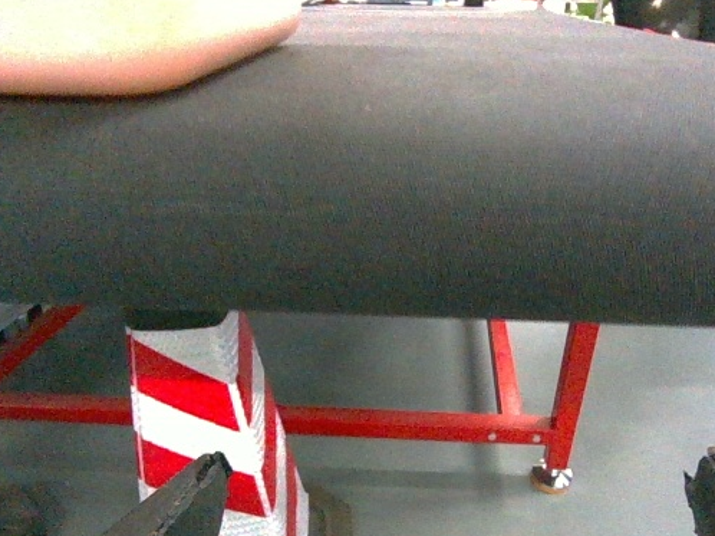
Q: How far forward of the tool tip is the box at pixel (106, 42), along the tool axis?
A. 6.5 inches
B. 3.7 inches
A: A.
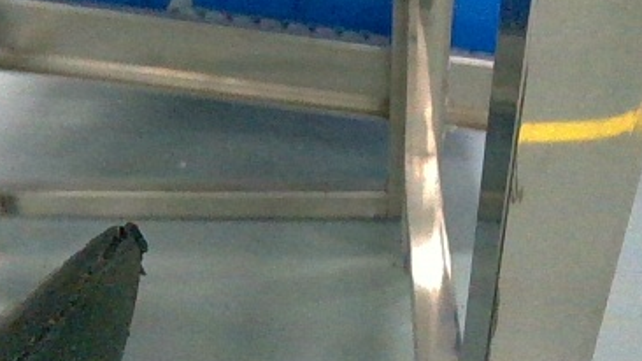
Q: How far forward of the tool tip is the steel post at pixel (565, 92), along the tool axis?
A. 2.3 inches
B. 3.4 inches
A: B.
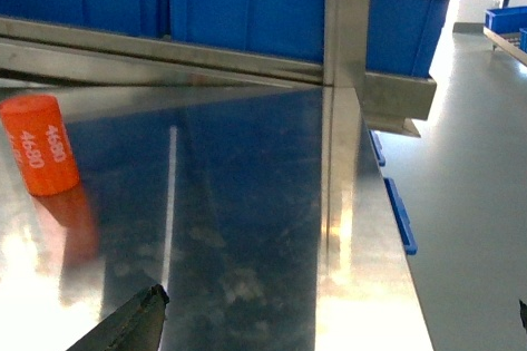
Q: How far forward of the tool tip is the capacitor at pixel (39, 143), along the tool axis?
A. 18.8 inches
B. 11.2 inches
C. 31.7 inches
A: B.
